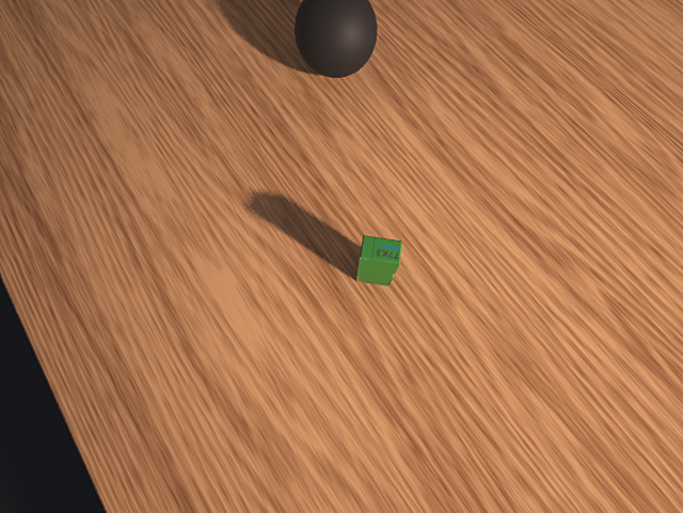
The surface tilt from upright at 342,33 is 40 degrees.
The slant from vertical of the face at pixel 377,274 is 0 degrees.
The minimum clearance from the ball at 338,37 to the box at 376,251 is 15.1 cm.
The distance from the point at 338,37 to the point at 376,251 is 16.9 cm.
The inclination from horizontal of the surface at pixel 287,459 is 0 degrees.
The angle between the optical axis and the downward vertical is 18 degrees.
